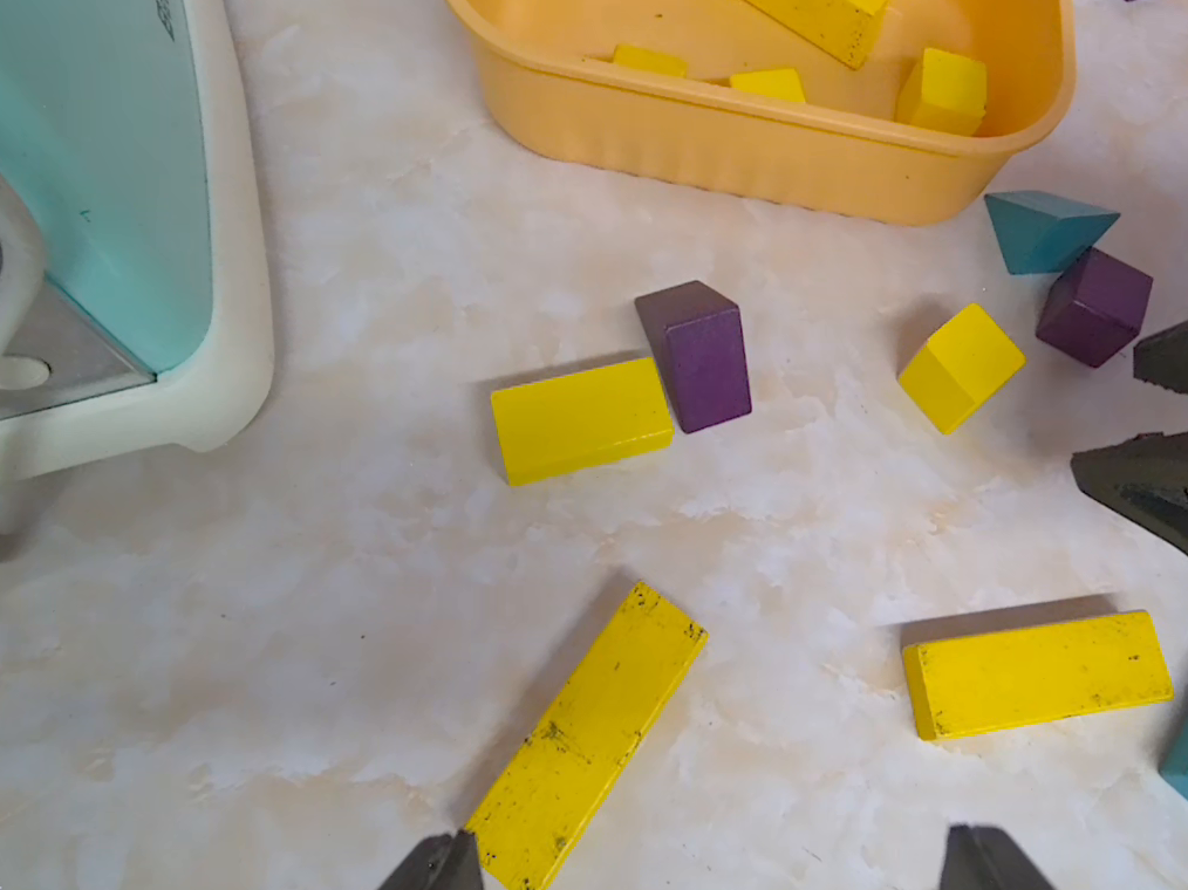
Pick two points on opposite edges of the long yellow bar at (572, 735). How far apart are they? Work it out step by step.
Actual span ≈ 2.9 cm
Edges: (542, 716), (624, 768)
Span in pixels = √((624 − 542)² + (768 − 716)²) = 97 px
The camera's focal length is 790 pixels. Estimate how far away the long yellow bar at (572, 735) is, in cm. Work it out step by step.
Distance = focal length × actual span ÷ span in pixels = 790 × 2.9 ÷ 97 = 23.6 cm
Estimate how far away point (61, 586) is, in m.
0.248
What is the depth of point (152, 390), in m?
0.236
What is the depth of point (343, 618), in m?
0.257
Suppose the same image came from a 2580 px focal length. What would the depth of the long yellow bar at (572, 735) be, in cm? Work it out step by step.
Distance = focal length × actual span ÷ span in pixels = 2580 × 2.9 ÷ 97 = 77.1 cm
